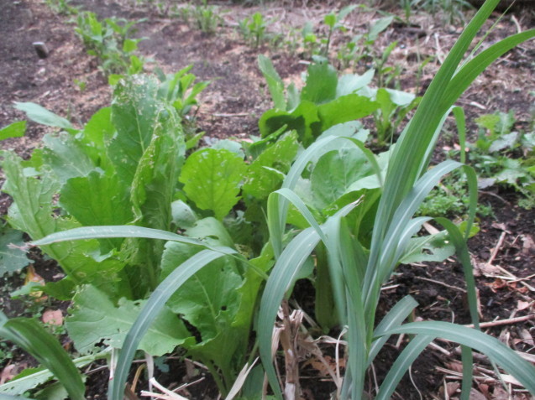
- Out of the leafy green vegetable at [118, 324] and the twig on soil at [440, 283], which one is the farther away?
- It would be the twig on soil.
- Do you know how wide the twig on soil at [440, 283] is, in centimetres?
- 0.3 cm
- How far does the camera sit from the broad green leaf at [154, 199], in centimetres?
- Approximately 71.1 cm.
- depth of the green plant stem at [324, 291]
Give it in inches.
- Looks like 28.5 in.
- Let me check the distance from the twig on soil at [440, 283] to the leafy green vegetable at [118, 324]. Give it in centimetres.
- My estimate is 40.3 cm.
